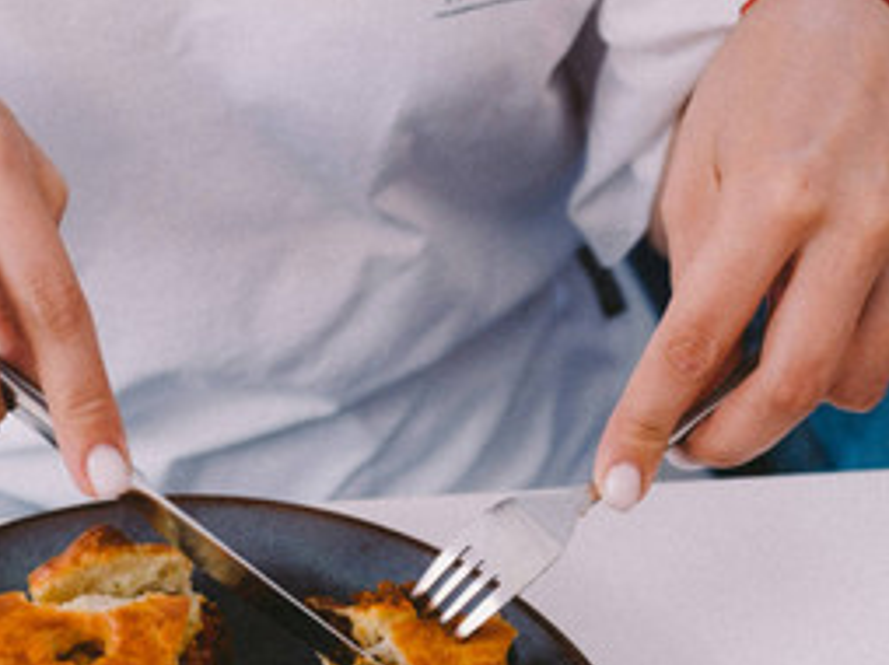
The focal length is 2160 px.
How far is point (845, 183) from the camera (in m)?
0.604
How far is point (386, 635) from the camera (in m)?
0.575
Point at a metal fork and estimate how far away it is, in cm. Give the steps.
Location: (526, 537)
Edges: (425, 610), (757, 362)
Apparent size = √((757 - 425)² + (610 - 362)²) = 414 px
Real size ≈ 11.5 cm
Distance from the camera = focal length · real size / apparent size = 2160 · 11.5 / 414 = 60.0 cm
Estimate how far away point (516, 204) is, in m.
0.830
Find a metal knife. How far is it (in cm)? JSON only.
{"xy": [218, 554], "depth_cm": 60.6}
